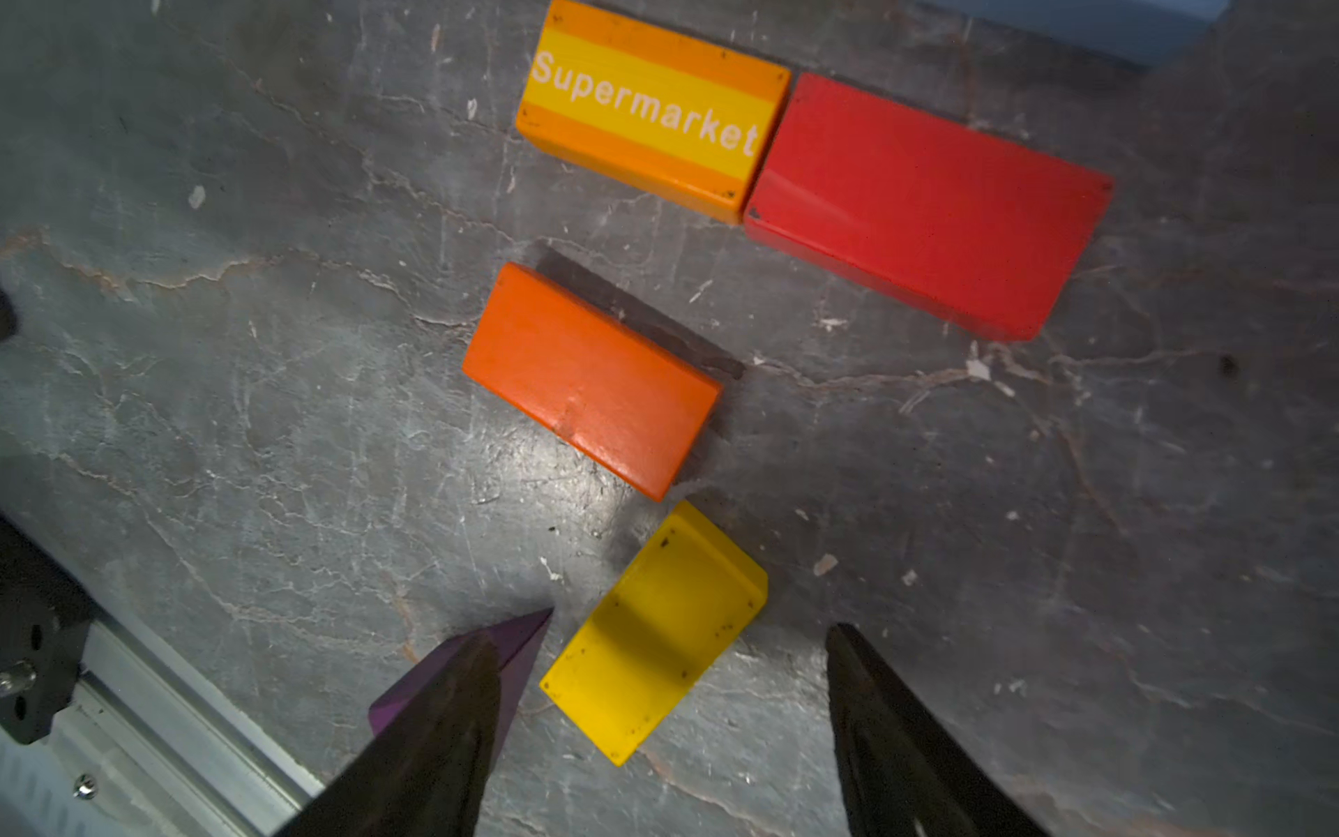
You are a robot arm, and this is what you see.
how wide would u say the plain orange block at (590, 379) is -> 0.029 metres
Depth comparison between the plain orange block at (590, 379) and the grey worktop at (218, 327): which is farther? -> the grey worktop
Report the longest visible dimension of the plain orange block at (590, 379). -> 0.059 metres
